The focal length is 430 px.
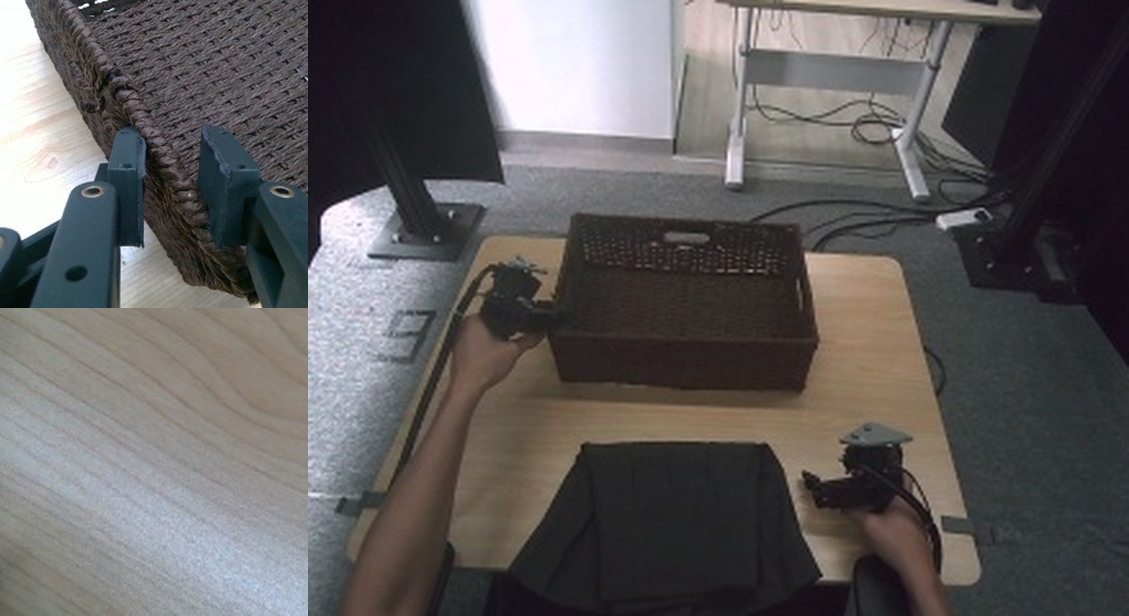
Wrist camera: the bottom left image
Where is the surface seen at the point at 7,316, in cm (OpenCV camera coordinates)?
(-4.8, -4.7, 14.2)

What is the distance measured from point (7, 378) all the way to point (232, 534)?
8.0 cm

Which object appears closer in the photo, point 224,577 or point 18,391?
point 224,577

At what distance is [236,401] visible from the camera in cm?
12.2

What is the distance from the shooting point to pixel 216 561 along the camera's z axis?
101 mm

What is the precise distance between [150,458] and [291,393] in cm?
4.5

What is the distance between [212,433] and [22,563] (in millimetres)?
59

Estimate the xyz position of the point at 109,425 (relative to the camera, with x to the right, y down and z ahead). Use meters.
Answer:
(-0.012, -0.010, 0.120)

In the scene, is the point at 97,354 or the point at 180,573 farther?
the point at 97,354

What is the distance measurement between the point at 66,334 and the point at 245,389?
59mm

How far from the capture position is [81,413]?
122mm

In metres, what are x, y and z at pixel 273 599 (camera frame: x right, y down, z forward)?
(0.027, 0.031, 0.096)

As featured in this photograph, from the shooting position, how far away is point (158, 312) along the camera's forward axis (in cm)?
14.0

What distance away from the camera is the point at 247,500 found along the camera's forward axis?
0.354ft

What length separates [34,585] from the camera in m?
0.100

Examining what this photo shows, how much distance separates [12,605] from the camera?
98 mm

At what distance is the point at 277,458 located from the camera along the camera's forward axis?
11.3cm

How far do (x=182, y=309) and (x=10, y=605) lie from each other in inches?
4.01

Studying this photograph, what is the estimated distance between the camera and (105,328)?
13.8cm

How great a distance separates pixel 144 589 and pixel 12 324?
9.5cm

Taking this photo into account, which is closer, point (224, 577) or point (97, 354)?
point (224, 577)
